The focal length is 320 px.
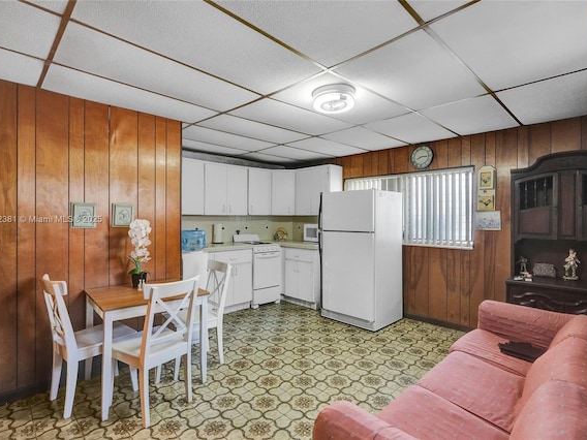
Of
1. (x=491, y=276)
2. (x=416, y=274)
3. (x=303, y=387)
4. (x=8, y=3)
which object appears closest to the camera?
(x=8, y=3)

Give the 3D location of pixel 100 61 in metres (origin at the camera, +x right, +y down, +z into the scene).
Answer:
(-1.25, -1.03, 2.09)

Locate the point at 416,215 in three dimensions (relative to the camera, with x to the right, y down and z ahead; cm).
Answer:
(174, -6, 438)

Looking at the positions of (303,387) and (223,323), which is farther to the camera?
(223,323)

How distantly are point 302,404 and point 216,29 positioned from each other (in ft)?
8.42

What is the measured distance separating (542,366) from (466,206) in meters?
2.68

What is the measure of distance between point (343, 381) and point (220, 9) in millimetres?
2799

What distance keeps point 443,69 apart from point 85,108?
2921mm

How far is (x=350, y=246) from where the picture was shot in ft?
13.3

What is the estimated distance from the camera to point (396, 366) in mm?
2965

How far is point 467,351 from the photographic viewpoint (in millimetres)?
2170

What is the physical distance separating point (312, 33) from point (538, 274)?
3339 mm

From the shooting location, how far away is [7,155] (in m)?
2.45

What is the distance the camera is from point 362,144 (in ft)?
14.1

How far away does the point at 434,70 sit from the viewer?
2.15 metres

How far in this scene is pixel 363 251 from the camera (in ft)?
12.8

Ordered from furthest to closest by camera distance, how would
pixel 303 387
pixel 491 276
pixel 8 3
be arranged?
1. pixel 491 276
2. pixel 303 387
3. pixel 8 3

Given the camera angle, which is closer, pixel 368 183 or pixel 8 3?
pixel 8 3

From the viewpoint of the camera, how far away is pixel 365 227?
388 cm

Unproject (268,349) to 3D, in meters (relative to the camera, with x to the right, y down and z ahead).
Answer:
(-0.27, 1.38, 3.36)

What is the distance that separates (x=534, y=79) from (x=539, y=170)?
4.57 feet

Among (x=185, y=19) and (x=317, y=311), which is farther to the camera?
(x=317, y=311)

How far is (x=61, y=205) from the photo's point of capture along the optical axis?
8.84 ft
